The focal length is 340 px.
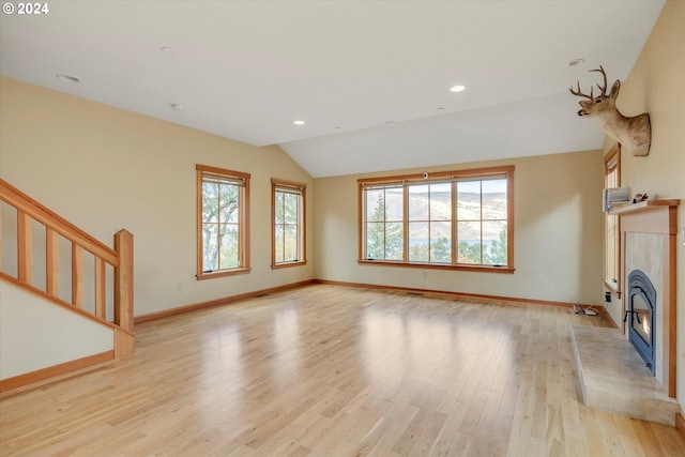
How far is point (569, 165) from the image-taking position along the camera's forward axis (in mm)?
5344

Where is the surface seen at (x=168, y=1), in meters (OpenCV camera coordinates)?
(-1.14, -1.49, 2.25)

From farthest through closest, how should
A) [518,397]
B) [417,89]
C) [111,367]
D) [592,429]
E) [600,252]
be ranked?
[600,252] → [417,89] → [111,367] → [518,397] → [592,429]

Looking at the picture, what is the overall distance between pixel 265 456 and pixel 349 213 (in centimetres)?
579

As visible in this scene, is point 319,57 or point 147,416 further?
point 319,57

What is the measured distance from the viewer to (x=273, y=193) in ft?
22.0

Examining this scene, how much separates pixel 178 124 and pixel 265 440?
4.53 metres

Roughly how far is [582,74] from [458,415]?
3307mm

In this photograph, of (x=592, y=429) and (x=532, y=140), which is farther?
(x=532, y=140)

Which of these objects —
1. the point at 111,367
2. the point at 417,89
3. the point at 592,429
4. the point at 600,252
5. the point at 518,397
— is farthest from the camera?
the point at 600,252

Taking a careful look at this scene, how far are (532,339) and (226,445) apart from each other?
337 centimetres

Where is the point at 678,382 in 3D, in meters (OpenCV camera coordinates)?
(2.13, 0.98, 2.19)

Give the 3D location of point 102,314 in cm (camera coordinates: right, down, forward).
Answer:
(-232, 83, 332)

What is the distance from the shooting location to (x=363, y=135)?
6.00 meters

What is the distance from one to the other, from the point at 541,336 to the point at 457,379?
5.65ft

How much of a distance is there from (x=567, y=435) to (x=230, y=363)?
2.67 metres

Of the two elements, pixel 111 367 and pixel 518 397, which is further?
pixel 111 367

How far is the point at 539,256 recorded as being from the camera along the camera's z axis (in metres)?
5.53

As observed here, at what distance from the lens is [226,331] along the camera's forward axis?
166 inches

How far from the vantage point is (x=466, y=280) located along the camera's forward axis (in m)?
6.13

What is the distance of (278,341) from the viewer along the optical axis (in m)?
3.83

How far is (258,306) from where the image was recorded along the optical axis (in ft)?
18.1

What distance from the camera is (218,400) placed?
2.54 m
